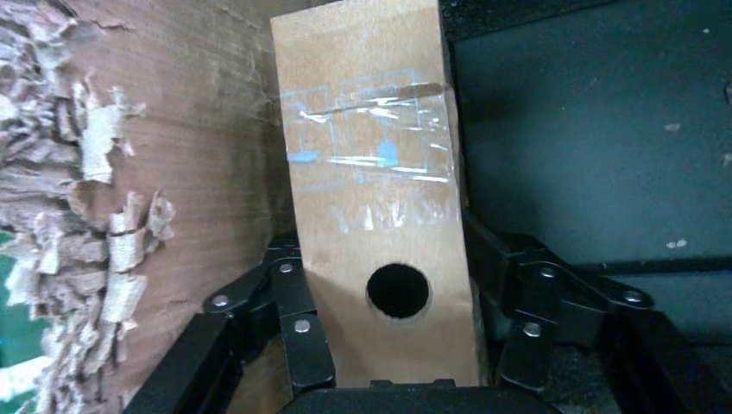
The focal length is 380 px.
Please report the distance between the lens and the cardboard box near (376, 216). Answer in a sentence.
Measured from the camera, the cardboard box near (376, 216) is 12.4 centimetres away.
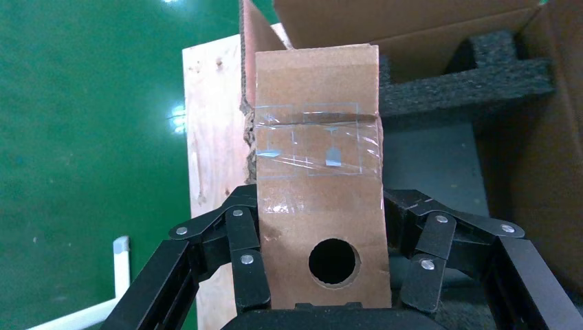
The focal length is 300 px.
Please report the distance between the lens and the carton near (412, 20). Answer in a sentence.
Measured from the camera, the carton near (412, 20) is 26.0 centimetres away.
